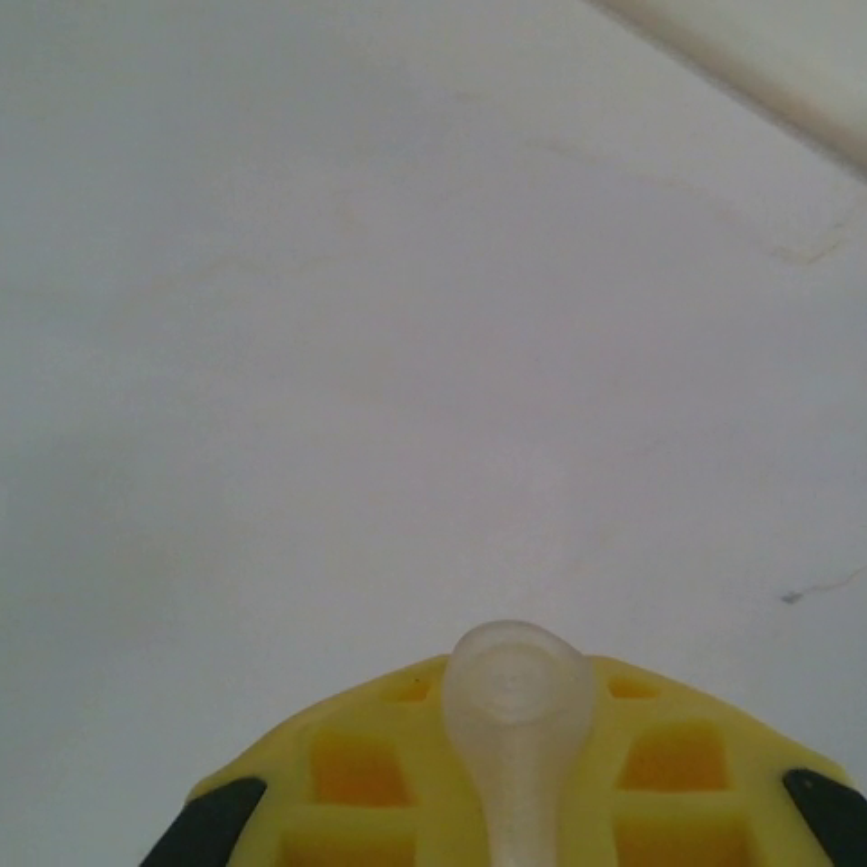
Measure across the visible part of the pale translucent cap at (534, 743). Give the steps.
True span: about 1.3 cm
Edge pixels: (452, 743), (582, 743)
Apparent span = 582 - 452 = 130 px
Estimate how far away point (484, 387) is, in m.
0.263
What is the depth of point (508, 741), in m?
0.069
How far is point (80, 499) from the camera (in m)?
0.194
